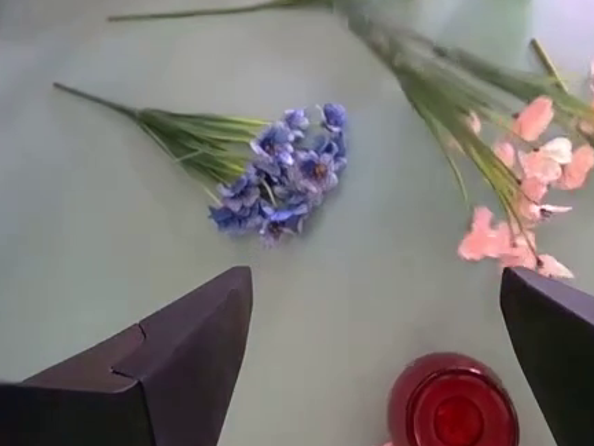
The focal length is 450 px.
Depth of the spot at pixel (191,409) from the viewer? The camera is 8cm from the spot at pixel (191,409).
Can you tell if the red vase near (454,417) is closer to the camera than the spot at pixel (179,233)? Return a boolean. True
What is the distance between the spot at pixel (241,285) and the red vase near (454,417), measured point to point? It's about 13cm.
From the camera, how far is the spot at pixel (294,354)? Approximately 30cm.
Give me the range from the camera to the spot at pixel (241,285). Its depth is about 10cm.
If you measured straight from the spot at pixel (179,233) to the spot at pixel (190,410) with a ruler, what would you get? 29cm
Camera-to-spot at pixel (190,410) range? The depth is 8cm.
